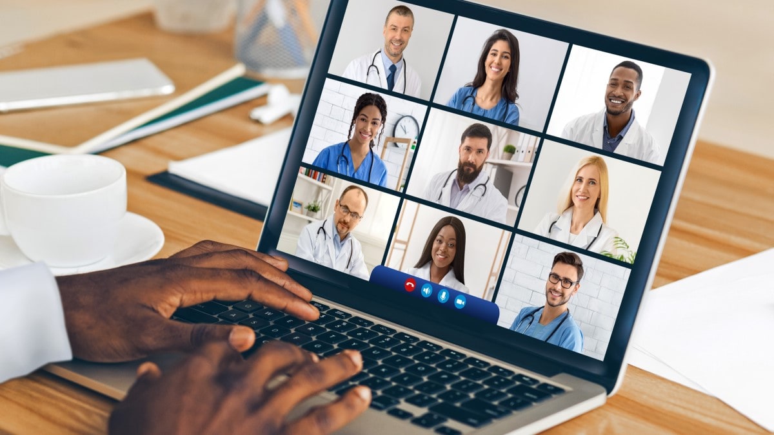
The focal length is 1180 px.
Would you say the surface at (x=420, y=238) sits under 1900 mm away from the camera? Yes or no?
Yes.
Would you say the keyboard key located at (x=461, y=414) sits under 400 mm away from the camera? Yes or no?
No.
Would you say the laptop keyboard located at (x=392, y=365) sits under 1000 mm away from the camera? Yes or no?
Yes.
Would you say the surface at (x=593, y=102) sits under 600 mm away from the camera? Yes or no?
No.
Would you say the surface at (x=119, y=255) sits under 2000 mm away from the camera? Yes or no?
Yes.
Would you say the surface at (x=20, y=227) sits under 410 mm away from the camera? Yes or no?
No.
